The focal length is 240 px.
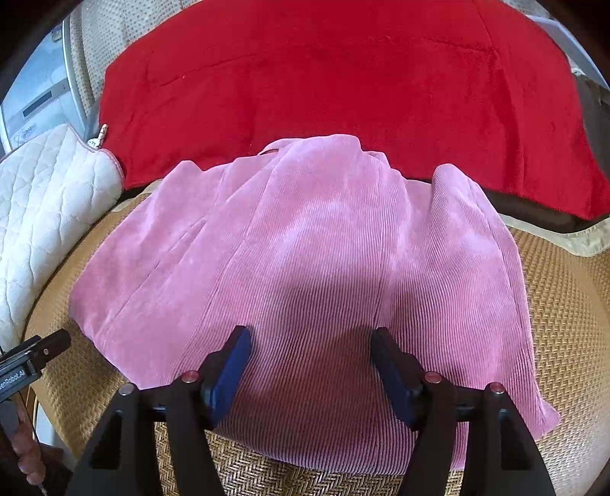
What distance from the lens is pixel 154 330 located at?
0.12 metres

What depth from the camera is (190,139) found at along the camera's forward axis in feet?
1.12

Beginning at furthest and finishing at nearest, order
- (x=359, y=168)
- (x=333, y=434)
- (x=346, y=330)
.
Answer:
(x=359, y=168) > (x=346, y=330) > (x=333, y=434)

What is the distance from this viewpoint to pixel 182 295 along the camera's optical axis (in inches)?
5.22

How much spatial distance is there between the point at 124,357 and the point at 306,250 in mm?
137

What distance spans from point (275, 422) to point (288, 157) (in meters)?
0.20

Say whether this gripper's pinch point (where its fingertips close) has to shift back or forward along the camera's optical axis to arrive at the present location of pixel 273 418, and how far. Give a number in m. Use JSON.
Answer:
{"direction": "back", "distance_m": 0.043}

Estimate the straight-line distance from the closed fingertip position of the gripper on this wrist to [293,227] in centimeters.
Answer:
6.6

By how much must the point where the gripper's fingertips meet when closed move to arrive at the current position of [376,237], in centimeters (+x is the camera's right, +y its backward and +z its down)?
(4.3, -1.6, -5.6)

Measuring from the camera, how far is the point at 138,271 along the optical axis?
0.503 ft

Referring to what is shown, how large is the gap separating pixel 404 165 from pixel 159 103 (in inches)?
19.14

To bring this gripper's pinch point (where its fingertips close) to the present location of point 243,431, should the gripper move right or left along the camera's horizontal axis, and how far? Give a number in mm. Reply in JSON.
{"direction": "left", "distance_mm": 30}

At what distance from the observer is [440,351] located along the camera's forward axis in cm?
9.7

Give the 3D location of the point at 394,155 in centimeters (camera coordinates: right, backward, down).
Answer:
(12.2, -28.6, -15.7)

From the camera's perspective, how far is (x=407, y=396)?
65 millimetres

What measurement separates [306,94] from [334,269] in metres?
0.31

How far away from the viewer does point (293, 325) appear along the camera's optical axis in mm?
112

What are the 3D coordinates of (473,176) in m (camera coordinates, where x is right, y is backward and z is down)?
(0.243, -0.262, -0.133)

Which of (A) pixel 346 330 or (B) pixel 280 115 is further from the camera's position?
(B) pixel 280 115

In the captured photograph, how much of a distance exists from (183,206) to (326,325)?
184 millimetres

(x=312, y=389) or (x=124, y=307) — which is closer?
(x=312, y=389)

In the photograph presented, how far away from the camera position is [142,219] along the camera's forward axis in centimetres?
19.1

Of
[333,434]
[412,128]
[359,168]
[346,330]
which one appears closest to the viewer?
[333,434]

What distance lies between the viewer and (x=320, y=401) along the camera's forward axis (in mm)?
90

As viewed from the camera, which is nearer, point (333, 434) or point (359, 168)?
point (333, 434)

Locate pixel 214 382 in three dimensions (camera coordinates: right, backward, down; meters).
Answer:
(-0.032, -0.068, 0.039)

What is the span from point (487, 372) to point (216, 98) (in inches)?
19.01
